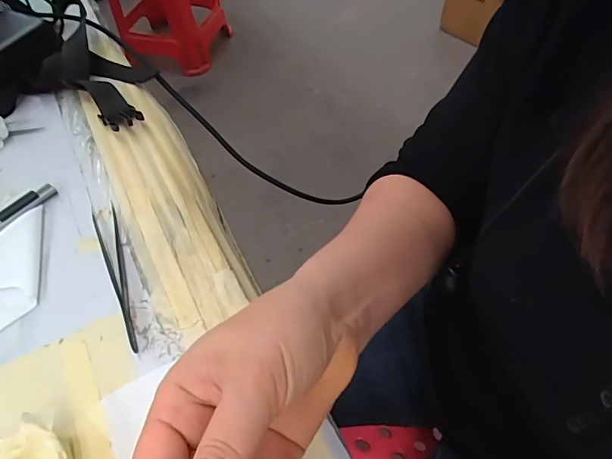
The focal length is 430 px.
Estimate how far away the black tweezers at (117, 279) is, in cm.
29.7
